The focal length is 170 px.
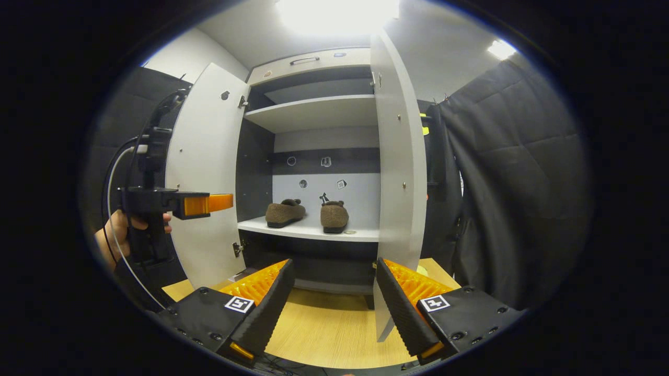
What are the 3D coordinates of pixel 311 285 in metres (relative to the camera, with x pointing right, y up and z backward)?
(-0.072, -0.318, -0.425)

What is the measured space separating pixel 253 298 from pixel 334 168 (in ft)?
2.13

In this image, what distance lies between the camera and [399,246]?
19.8 centimetres

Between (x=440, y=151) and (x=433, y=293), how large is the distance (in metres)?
1.18

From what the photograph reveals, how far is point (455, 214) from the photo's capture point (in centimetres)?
89.9

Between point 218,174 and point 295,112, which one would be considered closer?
point 218,174

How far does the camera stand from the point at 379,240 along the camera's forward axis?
0.38 meters

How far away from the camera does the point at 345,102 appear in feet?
1.50

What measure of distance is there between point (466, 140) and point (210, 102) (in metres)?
1.25

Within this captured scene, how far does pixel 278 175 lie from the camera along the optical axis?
2.418ft

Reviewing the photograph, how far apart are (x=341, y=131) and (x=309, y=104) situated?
0.24m

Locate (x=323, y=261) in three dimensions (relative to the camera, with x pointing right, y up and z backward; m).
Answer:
(-0.046, -0.307, -0.597)

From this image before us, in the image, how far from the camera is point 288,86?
0.54 meters

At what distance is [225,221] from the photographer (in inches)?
16.95

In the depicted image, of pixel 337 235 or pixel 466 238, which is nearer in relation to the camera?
pixel 337 235

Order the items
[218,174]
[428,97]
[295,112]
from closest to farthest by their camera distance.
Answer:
[218,174] < [295,112] < [428,97]

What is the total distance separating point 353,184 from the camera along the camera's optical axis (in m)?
0.68

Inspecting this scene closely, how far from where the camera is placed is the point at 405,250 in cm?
16.6

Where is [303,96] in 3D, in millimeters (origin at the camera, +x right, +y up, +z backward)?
(-143, 488, -630)

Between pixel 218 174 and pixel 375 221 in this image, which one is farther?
pixel 375 221

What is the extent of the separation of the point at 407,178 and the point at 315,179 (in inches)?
21.83

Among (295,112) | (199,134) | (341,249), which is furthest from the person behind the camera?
(341,249)

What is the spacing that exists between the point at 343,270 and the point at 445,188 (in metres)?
0.88
